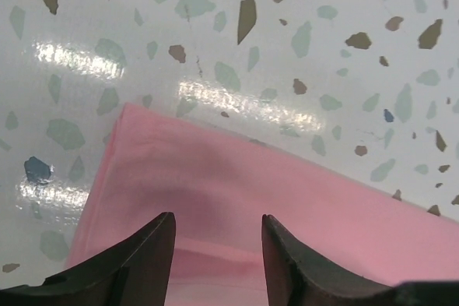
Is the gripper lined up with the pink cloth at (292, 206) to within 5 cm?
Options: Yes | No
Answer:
No
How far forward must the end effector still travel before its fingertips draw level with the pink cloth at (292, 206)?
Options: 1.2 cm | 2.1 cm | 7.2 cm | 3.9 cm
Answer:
3.9 cm
